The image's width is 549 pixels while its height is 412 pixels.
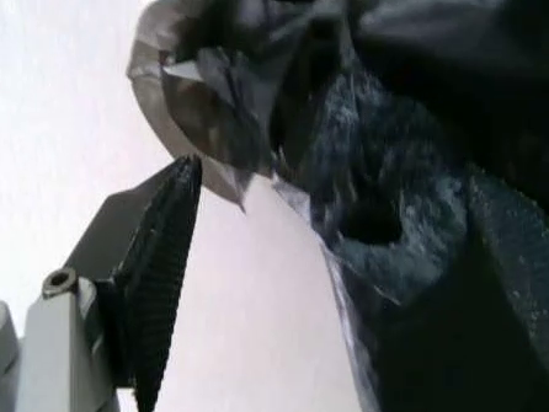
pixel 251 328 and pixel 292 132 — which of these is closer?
pixel 292 132

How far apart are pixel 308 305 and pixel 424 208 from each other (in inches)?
4.61

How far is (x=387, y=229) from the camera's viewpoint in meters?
0.13

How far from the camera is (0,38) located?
21.5cm

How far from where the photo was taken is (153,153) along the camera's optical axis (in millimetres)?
223

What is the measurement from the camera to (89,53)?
20.6 cm

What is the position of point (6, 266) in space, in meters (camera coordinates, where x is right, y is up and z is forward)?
(-0.212, -0.035, 0.319)

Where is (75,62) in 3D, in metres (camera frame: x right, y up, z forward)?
(-0.106, 0.057, 0.210)

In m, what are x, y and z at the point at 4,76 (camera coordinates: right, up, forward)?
(-0.155, 0.056, 0.227)

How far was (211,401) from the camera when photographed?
314 millimetres

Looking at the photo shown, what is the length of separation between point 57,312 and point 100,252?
0.02m

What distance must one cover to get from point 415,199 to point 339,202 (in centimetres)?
2.4

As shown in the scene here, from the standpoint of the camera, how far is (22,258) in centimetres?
30.7

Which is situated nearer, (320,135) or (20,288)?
(320,135)

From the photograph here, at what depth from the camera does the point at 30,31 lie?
0.683 feet

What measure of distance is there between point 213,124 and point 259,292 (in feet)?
0.37

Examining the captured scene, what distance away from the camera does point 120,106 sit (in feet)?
0.71

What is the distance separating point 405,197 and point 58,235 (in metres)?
0.24

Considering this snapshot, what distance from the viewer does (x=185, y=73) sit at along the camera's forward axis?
13.8 centimetres

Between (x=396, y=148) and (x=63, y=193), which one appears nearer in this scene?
(x=396, y=148)

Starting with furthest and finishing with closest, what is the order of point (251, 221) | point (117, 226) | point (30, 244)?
point (30, 244)
point (251, 221)
point (117, 226)

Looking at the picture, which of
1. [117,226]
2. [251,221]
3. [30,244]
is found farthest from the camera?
[30,244]

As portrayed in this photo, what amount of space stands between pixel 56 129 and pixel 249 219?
12.3cm
